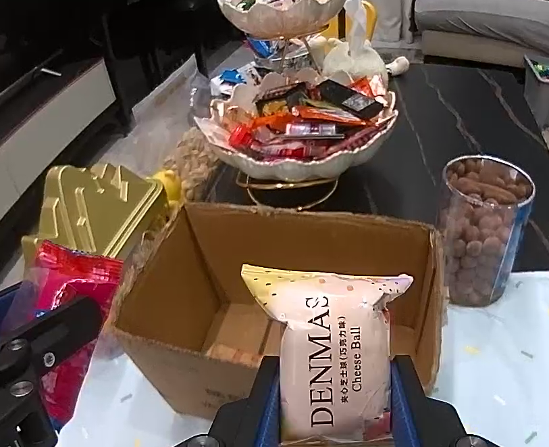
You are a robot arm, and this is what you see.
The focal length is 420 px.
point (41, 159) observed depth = 1.340m.
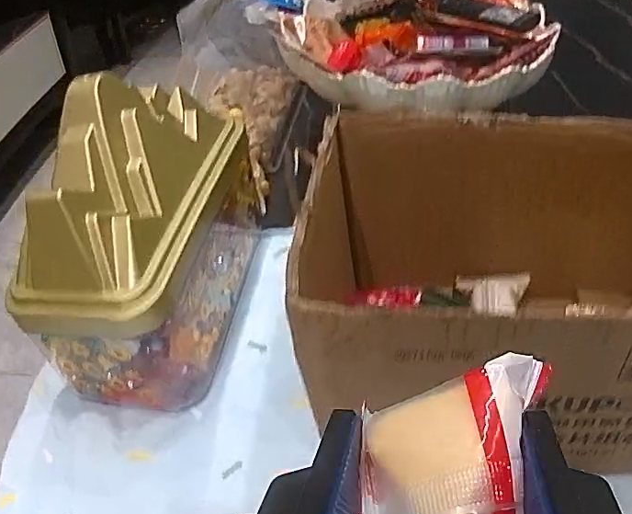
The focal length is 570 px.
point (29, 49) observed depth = 1.361m.
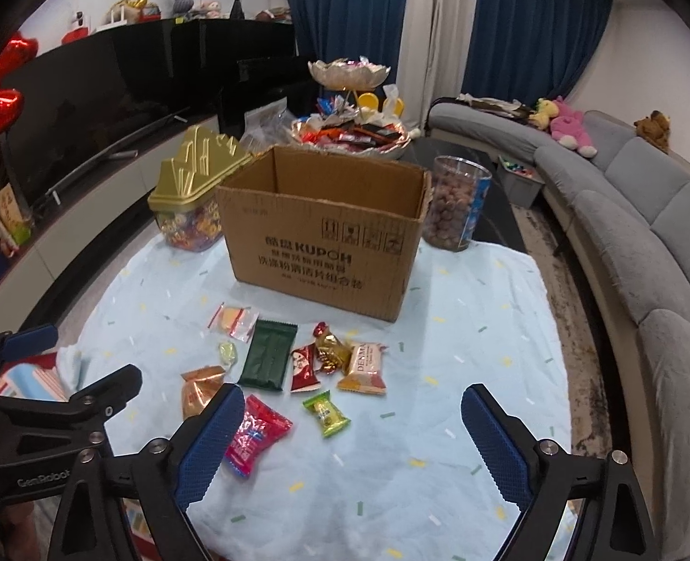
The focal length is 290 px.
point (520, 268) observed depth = 0.434m.
